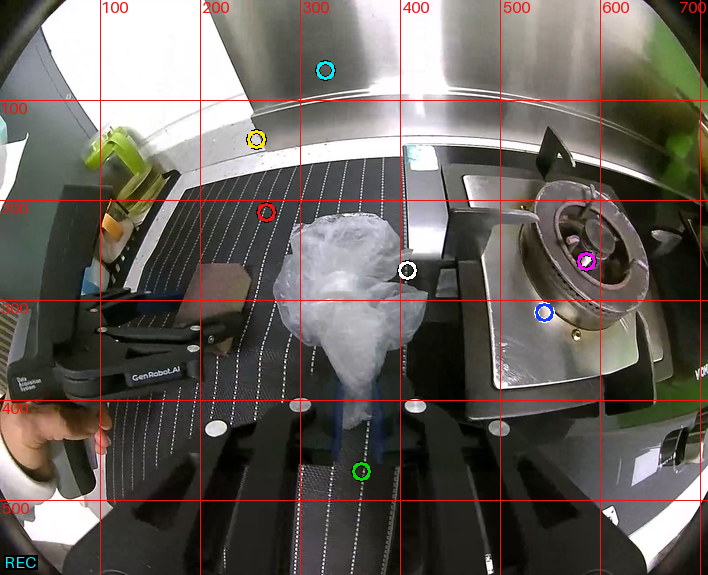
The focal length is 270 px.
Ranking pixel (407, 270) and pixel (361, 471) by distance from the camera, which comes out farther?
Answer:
pixel (407, 270)
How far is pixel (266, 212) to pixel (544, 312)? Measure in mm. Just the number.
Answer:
261
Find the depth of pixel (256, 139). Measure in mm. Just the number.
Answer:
303
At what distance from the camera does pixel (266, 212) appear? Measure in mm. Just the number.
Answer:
260
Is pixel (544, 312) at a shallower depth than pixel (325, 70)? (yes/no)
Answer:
Yes
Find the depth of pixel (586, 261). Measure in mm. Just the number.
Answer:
136
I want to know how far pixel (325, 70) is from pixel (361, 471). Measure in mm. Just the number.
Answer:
362
